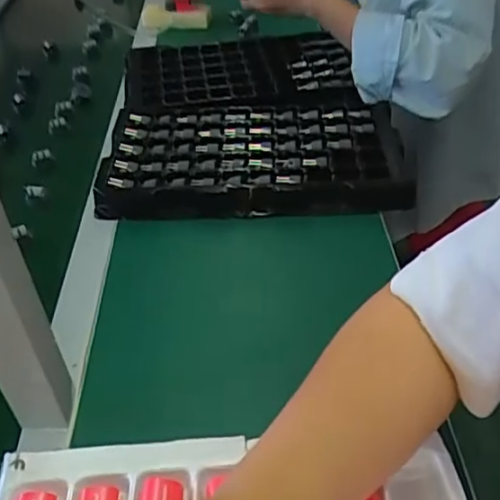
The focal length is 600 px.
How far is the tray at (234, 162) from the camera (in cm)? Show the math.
Opposite edges: (94, 190), (413, 182)
True size ≈ 40.5 cm
Apparent size = sqrt((413 - 94)^2 + (190 - 182)^2) = 319 px
Distance from the camera = focal length * true size / apparent size = 600 * 40.5 / 319 = 76.2 cm
